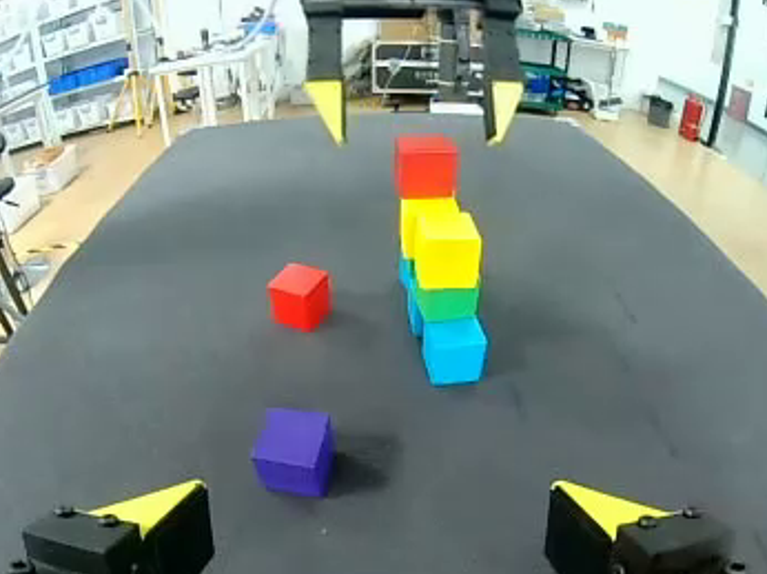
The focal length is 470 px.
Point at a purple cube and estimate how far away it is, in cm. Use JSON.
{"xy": [295, 442], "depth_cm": 20.2}
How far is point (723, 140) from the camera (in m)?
3.425
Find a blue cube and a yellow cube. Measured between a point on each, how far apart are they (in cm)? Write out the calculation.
Blue cube: pixel (457, 342), depth ≈ 25.6 cm
Yellow cube: pixel (448, 240), depth ≈ 22.6 cm
Difference in the image plane ≈ 5.2 cm
Depth difference = 25.6 − 22.6 = 3.0 cm
Straight-line distance = √(difference in the image plane² + depth difference²) = √(5.2² + 3.0²) = 6.0 cm
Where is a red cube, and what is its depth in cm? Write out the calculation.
Position in the image: (300, 291)
Opposite edges: (299, 264), (299, 329)
Span in pixels = 329 − 264 = 65 px
Physical span ≈ 4.3 cm
Depth = focal length × physical span ÷ span in pixels = 470 × 4.3 ÷ 65 = 31.1 cm
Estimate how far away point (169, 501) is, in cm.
8.4
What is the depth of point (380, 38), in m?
3.284
